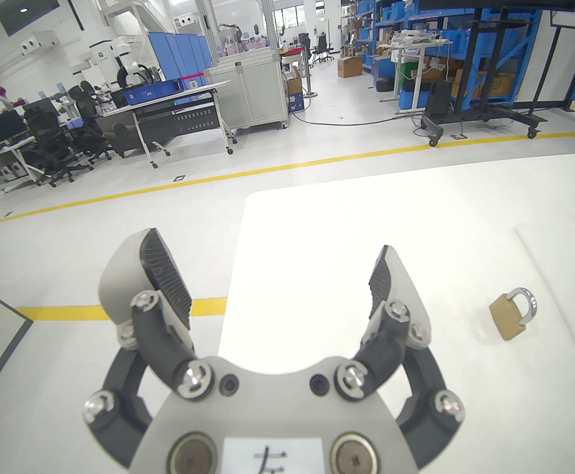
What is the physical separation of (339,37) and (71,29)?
6.343 metres

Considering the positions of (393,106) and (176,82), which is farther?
(393,106)

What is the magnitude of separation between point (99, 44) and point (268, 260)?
4201 millimetres

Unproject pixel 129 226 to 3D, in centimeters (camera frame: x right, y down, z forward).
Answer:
(-129.1, -9.0, 180.4)

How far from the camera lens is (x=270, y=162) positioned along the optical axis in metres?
2.198

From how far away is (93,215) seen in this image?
6.831ft

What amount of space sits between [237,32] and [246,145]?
1224 mm

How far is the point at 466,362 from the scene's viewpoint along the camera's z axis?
223mm

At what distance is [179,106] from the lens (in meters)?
2.404

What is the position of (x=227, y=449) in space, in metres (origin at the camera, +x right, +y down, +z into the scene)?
(-0.012, 0.050, 0.048)

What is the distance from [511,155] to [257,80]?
8.655 feet

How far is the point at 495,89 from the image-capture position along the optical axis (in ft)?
7.297

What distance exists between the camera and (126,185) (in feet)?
8.065

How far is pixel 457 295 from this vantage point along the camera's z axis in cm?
27.5

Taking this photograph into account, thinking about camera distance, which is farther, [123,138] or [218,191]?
[123,138]

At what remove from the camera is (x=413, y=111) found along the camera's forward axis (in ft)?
8.268

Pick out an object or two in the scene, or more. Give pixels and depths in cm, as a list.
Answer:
- padlock (510, 316): 22.2 cm

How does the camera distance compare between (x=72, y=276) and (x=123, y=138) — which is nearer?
(x=72, y=276)
